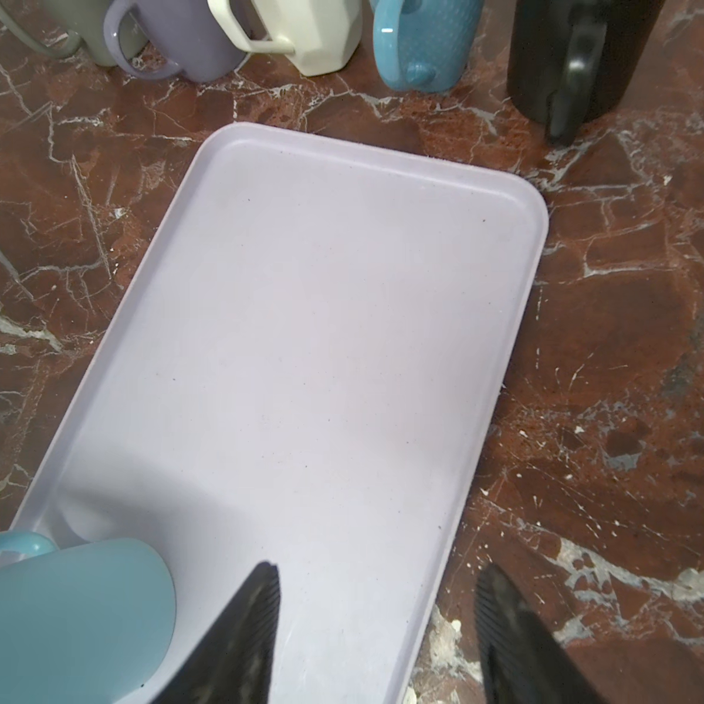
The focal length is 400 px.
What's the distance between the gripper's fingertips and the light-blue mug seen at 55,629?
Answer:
17.8 cm
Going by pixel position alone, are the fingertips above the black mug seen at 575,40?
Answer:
no
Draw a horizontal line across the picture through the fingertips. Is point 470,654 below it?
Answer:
yes
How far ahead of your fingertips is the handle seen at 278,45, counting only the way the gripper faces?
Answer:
29.0 cm
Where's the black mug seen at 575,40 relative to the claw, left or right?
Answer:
right
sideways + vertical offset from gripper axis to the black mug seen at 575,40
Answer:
10.4 cm to the right, 13.0 cm up
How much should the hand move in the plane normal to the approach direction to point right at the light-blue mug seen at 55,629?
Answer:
14.2 cm to the left, 9.7 cm down
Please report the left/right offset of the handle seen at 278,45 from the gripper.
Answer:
6.3 cm to the left
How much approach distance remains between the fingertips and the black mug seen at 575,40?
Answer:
17.8 cm
